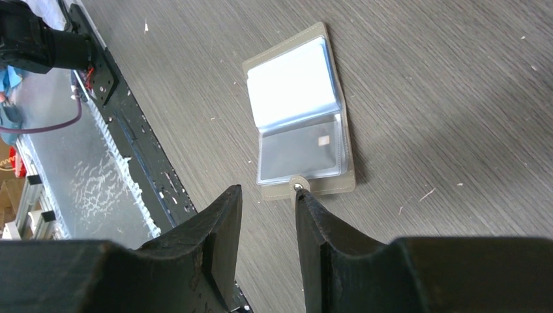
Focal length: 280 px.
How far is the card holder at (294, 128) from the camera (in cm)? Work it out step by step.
True size ≈ 14.3 cm
Edges: (288, 39), (306, 178)
Size in the image = sqrt((306 - 288)^2 + (178 - 39)^2) = 140 px
Distance from the camera = focal length * true size / size in the image = 280 * 14.3 / 140 = 28.6 cm
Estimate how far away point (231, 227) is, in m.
0.109
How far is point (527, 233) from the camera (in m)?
0.199
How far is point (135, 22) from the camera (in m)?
0.433
